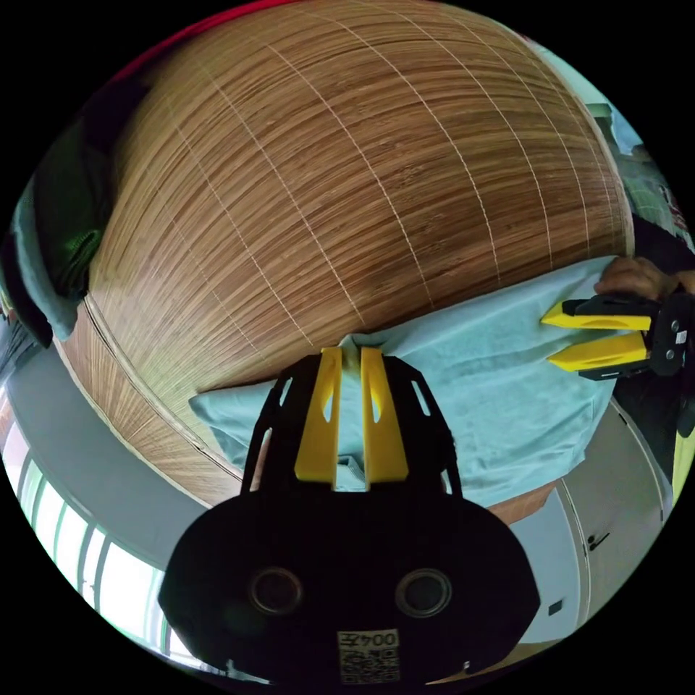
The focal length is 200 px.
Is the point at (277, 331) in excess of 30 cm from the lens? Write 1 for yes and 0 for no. 0
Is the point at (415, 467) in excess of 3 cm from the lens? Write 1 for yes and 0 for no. 1
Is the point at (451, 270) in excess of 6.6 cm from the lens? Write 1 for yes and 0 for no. 1
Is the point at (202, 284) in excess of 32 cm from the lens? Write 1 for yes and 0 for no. 0
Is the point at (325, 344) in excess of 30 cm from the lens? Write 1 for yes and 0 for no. 0
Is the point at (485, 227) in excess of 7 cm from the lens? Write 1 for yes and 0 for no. 1
